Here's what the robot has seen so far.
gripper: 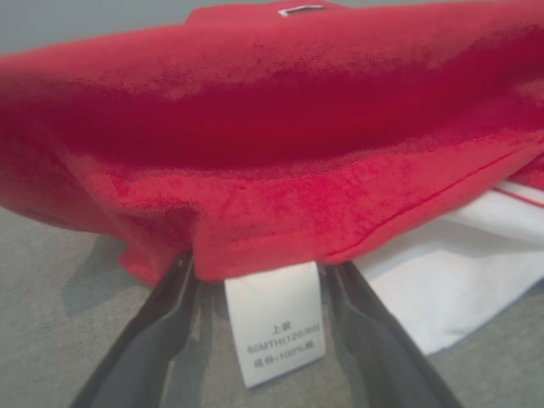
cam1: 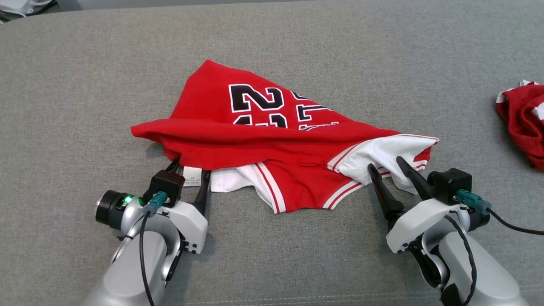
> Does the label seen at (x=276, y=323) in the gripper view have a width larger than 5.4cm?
no
